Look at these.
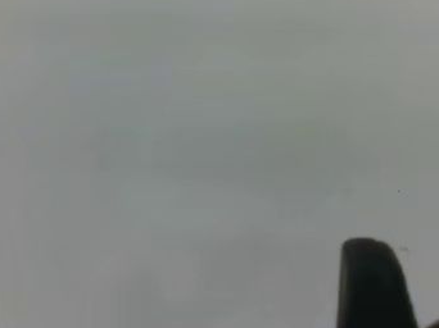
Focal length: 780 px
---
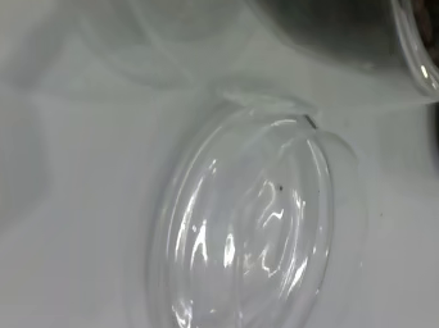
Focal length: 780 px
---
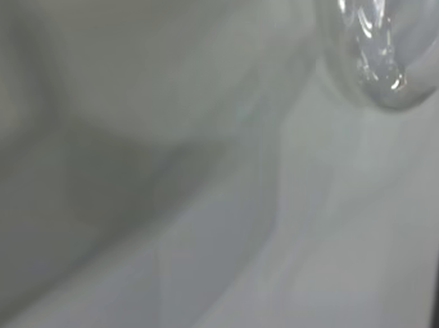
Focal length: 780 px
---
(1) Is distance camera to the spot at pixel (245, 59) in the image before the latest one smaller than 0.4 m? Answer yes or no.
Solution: Yes
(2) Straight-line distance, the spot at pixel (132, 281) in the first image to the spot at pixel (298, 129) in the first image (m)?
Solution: 0.139
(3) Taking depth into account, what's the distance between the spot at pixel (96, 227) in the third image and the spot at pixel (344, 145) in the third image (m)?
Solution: 0.084
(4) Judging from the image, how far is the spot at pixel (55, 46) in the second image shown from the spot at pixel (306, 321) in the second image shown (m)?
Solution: 0.154
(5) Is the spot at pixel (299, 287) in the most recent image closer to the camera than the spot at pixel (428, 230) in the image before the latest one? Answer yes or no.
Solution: Yes
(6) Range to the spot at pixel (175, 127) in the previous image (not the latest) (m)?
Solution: 0.219
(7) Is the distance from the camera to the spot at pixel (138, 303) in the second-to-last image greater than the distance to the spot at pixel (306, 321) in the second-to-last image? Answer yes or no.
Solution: No
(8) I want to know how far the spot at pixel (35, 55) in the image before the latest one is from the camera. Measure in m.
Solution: 0.178
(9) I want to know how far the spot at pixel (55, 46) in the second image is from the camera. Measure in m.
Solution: 0.183
